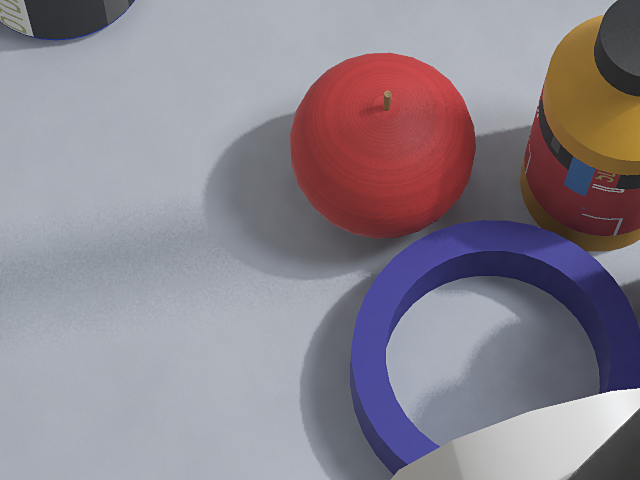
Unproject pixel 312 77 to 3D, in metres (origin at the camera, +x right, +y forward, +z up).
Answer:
(-0.003, 0.700, 0.061)

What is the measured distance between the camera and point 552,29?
709mm

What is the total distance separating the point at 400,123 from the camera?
62.8 cm

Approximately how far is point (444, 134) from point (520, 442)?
0.659ft

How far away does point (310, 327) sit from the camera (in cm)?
66.3

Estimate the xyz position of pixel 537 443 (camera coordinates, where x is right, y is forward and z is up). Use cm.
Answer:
(5.2, 44.8, -4.8)

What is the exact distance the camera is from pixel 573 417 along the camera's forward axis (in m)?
0.450

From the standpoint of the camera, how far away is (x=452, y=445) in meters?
0.457

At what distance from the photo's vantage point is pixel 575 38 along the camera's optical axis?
611mm

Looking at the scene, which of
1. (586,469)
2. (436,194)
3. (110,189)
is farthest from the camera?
(110,189)

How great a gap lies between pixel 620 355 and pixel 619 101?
0.094 meters

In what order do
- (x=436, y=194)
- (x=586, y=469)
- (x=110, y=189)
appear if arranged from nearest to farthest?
(x=586, y=469) → (x=436, y=194) → (x=110, y=189)

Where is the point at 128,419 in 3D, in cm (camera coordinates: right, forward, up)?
(-6.6, 64.9, -6.2)

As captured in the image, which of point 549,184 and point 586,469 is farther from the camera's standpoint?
point 549,184

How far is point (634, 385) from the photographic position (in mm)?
631

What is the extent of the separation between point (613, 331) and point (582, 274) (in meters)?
0.023

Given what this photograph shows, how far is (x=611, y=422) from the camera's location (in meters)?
0.450

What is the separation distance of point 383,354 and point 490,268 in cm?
5.7

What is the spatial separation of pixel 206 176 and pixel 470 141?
0.334ft

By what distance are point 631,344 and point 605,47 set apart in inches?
4.41

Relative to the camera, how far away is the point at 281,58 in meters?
0.703

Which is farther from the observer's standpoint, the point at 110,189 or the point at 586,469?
the point at 110,189
